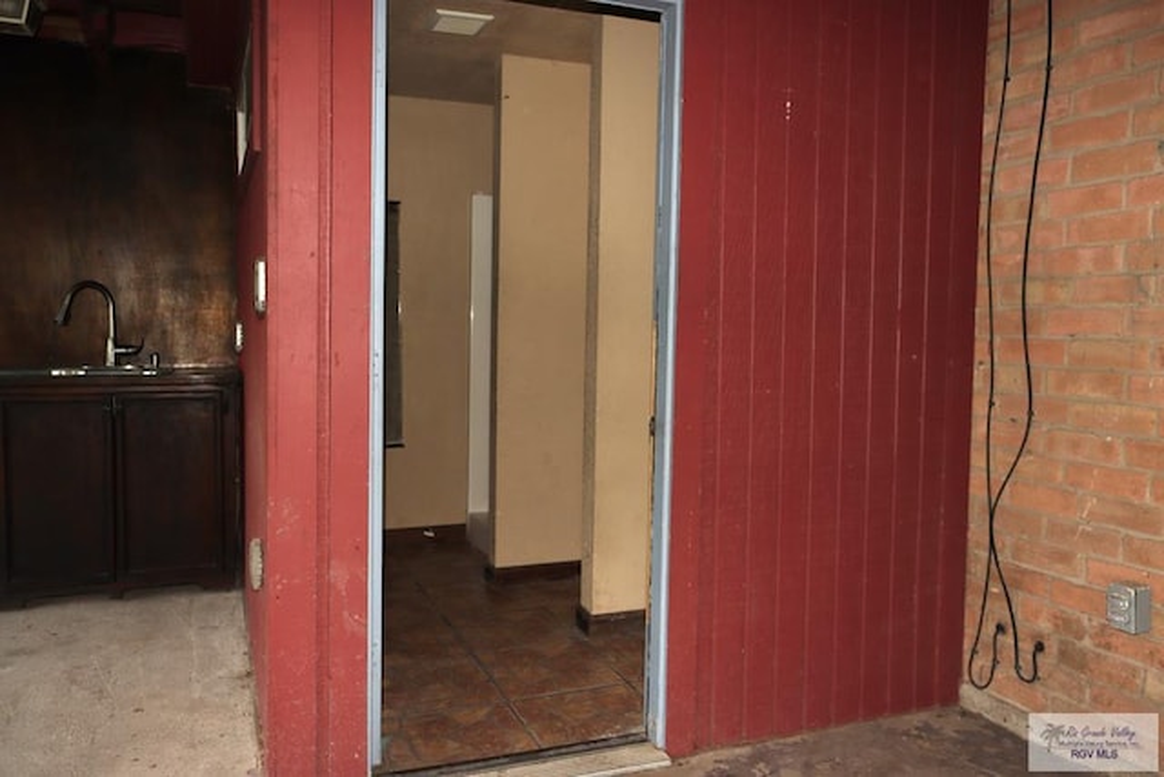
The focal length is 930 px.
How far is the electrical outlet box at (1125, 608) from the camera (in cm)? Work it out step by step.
Endpoints: (1129, 583), (1129, 634)
Physical size ≈ 14.2 cm
Apparent size = 634 − 583 = 51 px
Distance = focal length × physical size ÷ apparent size = 930 × 14.2 ÷ 51 = 258.9 cm
